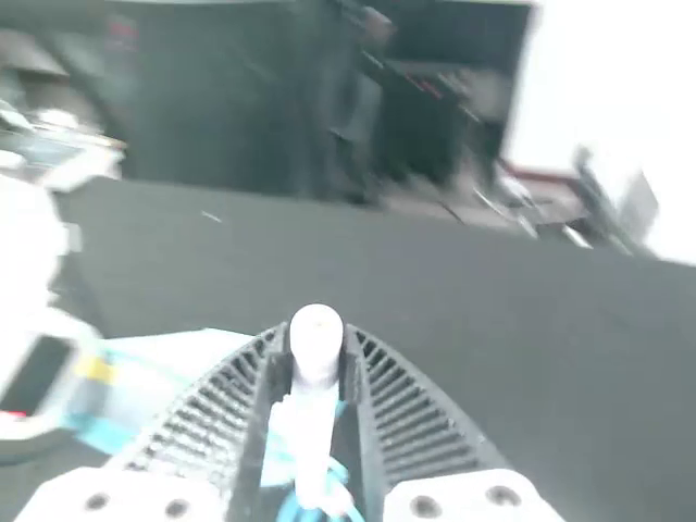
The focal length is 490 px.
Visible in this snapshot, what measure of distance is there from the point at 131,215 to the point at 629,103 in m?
1.439

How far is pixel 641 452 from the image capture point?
0.343 m

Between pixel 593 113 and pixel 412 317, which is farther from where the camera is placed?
pixel 593 113

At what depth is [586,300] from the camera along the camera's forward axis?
1.450 feet

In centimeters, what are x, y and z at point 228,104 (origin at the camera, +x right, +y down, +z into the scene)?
(-17.7, -23.5, 77.4)

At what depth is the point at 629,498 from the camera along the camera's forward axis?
323 millimetres

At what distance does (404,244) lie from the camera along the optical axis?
508 millimetres

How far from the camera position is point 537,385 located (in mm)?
384

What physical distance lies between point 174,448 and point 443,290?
0.395 m

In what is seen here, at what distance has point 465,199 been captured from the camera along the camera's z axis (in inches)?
64.05

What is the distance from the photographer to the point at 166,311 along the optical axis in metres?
0.461

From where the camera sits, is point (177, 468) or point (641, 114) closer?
point (177, 468)

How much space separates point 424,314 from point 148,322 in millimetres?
251

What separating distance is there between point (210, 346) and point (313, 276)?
0.119 metres

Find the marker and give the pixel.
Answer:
(317, 360)

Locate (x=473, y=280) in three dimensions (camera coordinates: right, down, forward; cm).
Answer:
(12.5, 2.4, 46.8)

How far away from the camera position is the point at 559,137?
5.347ft

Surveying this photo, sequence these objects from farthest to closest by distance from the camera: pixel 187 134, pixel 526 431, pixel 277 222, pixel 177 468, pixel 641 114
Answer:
pixel 641 114 → pixel 187 134 → pixel 277 222 → pixel 526 431 → pixel 177 468
